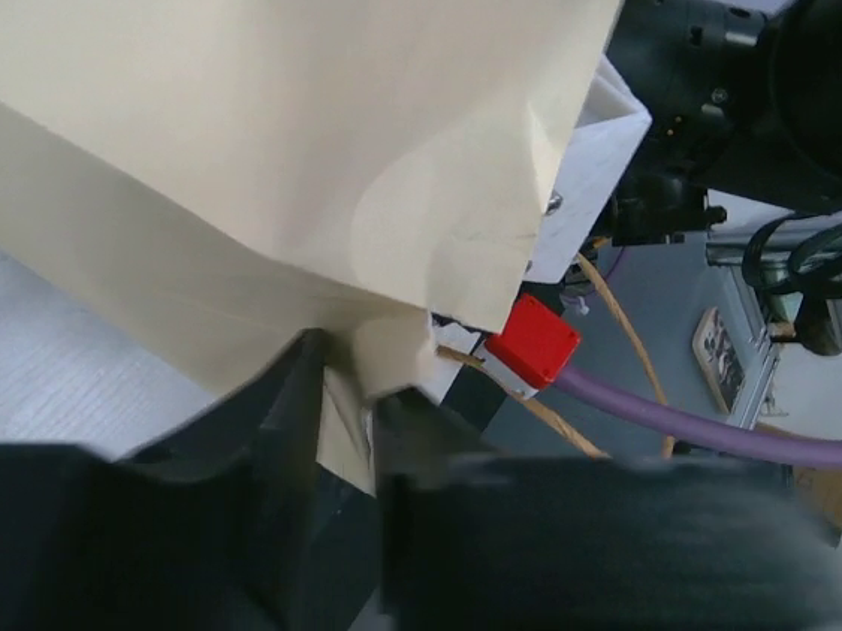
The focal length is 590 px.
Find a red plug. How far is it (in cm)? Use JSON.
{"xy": [536, 346], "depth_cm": 14.5}
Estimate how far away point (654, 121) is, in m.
0.179
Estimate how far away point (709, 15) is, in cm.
17.0
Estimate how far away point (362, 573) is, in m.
0.410
